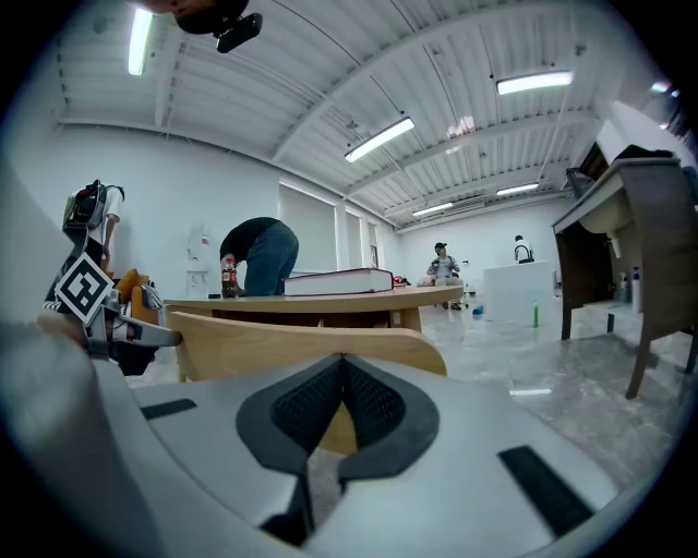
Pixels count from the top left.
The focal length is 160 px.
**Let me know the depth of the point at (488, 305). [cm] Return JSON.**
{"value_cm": 149.6}

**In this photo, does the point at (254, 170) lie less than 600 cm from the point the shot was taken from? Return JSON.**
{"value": true}

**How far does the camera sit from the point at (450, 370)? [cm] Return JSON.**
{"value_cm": 71.9}

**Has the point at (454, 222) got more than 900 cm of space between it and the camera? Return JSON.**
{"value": false}

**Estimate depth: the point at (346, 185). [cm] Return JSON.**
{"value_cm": 372.5}

